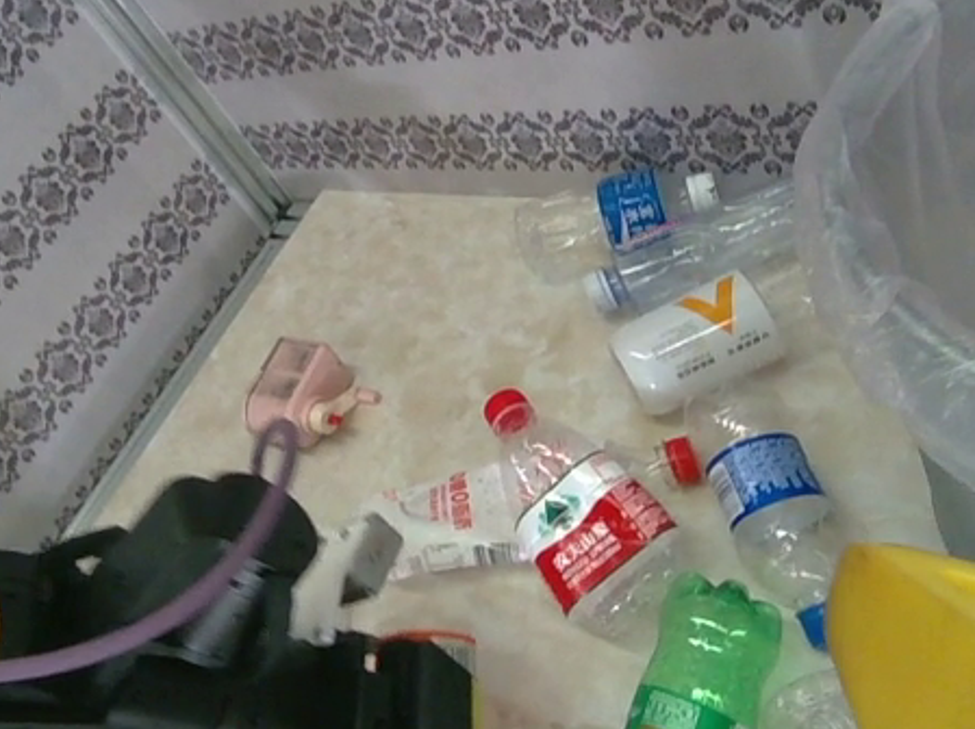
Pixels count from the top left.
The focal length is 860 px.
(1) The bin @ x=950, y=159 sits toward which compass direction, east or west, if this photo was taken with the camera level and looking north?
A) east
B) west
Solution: A
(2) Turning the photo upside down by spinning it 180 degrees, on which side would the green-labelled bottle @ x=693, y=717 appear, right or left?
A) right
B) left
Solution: B
